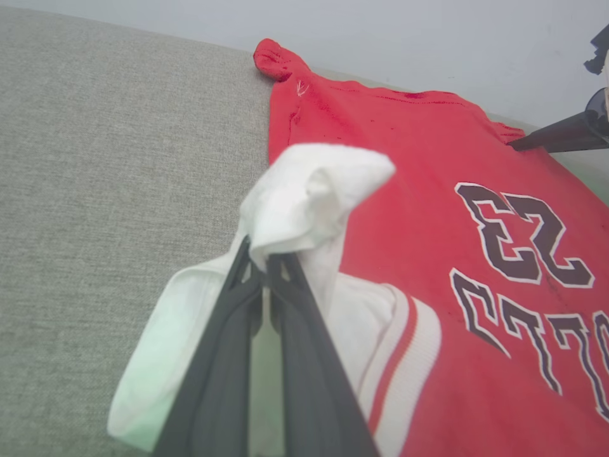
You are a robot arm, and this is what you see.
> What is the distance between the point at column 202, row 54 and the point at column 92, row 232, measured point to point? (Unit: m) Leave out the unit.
0.217
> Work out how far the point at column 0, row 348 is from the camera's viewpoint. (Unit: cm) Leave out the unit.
9.9
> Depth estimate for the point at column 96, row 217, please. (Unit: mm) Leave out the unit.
139
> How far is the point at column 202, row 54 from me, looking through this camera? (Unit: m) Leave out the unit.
0.276
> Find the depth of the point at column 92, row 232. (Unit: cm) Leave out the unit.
13.4
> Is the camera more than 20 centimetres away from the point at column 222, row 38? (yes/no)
yes
